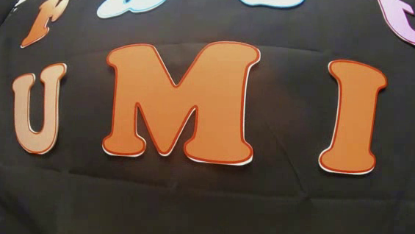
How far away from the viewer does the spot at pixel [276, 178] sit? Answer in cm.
It's 46.4 cm away.
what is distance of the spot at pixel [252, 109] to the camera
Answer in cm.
47.4 cm, roughly.
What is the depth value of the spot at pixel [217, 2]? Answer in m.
The spot at pixel [217, 2] sits about 0.517 m away.
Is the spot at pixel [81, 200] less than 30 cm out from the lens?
No.
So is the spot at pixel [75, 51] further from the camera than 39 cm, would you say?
Yes.
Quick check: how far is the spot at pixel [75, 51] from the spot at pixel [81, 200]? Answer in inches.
Looks like 18.8 in.
